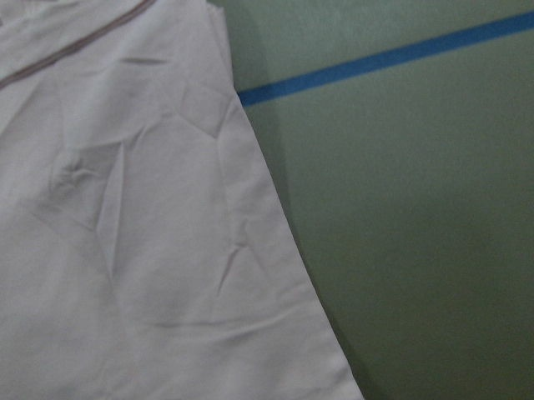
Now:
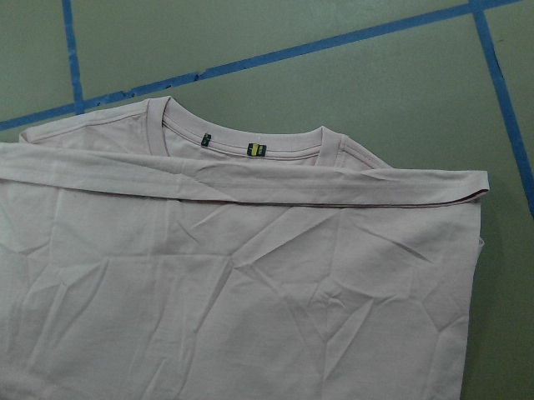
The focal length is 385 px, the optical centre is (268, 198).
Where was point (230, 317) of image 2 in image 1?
out of view
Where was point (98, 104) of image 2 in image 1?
out of view
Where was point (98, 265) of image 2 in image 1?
out of view
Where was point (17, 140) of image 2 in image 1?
out of view
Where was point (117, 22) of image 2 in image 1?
out of view
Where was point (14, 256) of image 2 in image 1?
out of view
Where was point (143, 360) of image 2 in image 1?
out of view
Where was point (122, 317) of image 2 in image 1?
out of view
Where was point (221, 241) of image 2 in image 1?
out of view
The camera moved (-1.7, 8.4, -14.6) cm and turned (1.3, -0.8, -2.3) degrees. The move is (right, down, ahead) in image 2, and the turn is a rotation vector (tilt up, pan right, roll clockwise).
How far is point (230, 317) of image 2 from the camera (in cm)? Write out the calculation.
Match in image 1: out of view, so can't triangulate
Depth by eye ≈ 32.5 cm
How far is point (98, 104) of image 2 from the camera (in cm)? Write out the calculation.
Match in image 1: out of view, so can't triangulate
Depth by eye ≈ 39.0 cm
